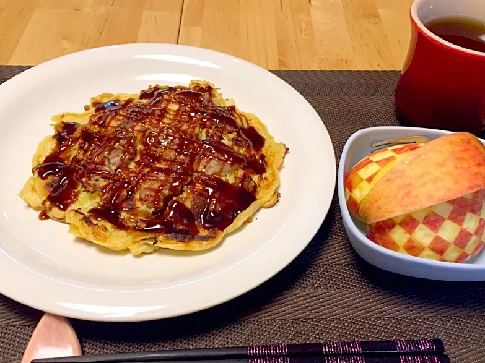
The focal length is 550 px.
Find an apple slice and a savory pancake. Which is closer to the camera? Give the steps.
Apple slice: at (431, 177), depth ~ 30.9 cm
Savory pancake: at (156, 170), depth ~ 34.8 cm
Compare the depths: 30.9 < 34.8
Closer: apple slice
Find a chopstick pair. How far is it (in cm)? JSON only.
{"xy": [272, 360], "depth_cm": 28.9}
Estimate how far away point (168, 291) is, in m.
0.294
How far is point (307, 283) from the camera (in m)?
0.330
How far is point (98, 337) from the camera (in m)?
0.299
